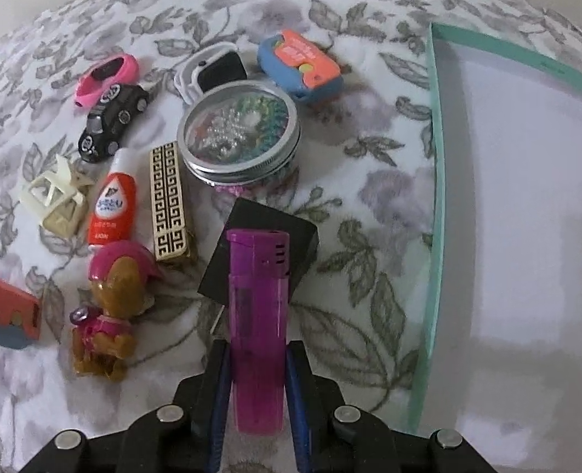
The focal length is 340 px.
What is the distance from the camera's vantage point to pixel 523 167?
0.595ft

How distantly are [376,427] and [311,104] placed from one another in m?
0.198

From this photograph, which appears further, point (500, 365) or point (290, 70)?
point (290, 70)

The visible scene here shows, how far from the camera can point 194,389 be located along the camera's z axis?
3.51 inches

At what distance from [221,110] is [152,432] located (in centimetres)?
17.2

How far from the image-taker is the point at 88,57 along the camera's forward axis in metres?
0.295

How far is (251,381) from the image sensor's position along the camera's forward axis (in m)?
0.111

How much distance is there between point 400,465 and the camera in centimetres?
6.2

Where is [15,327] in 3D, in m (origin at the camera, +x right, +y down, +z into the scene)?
(-0.172, 0.055, 0.154)

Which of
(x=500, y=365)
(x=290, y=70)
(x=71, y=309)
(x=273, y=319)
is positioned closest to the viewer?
(x=273, y=319)

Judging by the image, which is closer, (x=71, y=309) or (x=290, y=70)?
(x=71, y=309)

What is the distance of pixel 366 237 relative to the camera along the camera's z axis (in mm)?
179

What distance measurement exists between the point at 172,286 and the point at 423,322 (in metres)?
0.136

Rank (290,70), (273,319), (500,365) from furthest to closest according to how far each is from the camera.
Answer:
1. (290,70)
2. (500,365)
3. (273,319)

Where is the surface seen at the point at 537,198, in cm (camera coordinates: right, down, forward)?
(15.8, -2.7, 17.3)

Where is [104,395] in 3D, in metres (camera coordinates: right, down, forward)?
(-0.107, 0.092, 0.158)

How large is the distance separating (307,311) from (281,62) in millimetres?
165

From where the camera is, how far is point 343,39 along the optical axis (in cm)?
24.3

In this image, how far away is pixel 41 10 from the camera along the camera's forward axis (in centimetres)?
44.5

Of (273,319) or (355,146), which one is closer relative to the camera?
(273,319)

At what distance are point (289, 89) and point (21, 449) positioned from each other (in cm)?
31.5

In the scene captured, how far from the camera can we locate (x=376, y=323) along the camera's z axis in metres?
0.161

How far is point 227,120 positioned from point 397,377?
0.164 metres
